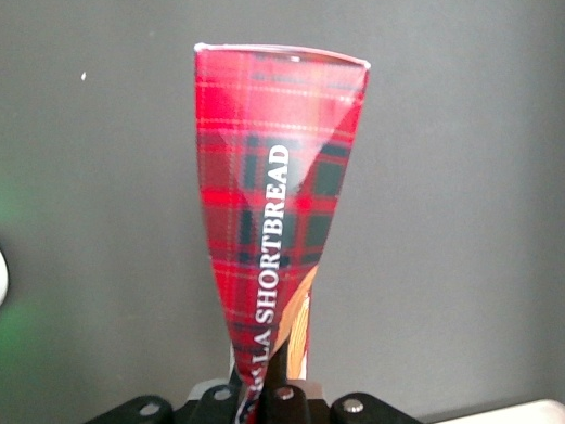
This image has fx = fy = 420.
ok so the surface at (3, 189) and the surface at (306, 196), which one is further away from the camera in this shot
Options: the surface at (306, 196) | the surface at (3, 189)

the surface at (3, 189)

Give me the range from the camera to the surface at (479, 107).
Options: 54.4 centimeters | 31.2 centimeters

54.4 centimeters

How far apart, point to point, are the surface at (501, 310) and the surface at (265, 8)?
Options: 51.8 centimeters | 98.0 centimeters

51.8 centimeters

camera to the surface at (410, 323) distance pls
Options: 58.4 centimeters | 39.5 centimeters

58.4 centimeters

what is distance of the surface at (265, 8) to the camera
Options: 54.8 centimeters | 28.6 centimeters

54.8 centimeters

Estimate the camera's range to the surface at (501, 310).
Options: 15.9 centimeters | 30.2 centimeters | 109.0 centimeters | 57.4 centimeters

57.4 centimeters

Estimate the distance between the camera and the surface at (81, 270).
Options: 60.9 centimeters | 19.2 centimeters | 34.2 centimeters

60.9 centimeters

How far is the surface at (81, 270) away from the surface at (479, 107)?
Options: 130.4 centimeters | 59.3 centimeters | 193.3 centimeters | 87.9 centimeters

59.3 centimeters

